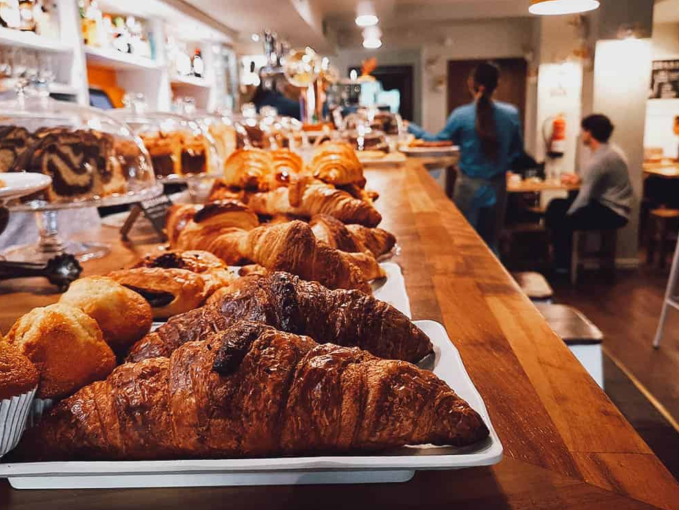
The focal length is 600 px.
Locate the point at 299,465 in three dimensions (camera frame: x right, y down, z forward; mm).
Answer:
(-34, 179, 507)

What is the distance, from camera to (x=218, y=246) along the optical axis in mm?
1214

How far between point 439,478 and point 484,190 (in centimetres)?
514

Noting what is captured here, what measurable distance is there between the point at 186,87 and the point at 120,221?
5663 millimetres

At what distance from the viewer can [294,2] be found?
6.00 meters

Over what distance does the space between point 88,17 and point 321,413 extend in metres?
4.73

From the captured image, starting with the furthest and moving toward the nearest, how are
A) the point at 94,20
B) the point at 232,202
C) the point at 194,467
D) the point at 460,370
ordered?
the point at 94,20 > the point at 232,202 > the point at 460,370 > the point at 194,467

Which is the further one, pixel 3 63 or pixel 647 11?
pixel 647 11

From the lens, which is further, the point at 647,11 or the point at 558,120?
the point at 558,120

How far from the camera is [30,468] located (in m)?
0.51

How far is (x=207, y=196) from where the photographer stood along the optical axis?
2230 mm

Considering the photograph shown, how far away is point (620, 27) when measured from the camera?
21.4 feet

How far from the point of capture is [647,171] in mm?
7246

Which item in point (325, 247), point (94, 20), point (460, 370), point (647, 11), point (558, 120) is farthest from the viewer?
point (558, 120)

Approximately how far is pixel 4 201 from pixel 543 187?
686 cm

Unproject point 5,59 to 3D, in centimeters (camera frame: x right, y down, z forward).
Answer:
(-204, -119, 363)

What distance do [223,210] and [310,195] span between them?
0.27m

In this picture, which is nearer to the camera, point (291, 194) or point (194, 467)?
point (194, 467)

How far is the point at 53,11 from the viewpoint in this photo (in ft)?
13.1

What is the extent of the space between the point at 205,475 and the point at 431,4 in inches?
418

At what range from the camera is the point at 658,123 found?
29.7 feet

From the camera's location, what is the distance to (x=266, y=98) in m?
6.44

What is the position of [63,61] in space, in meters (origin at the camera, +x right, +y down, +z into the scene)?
(-1.89, -1.32, 4.07)
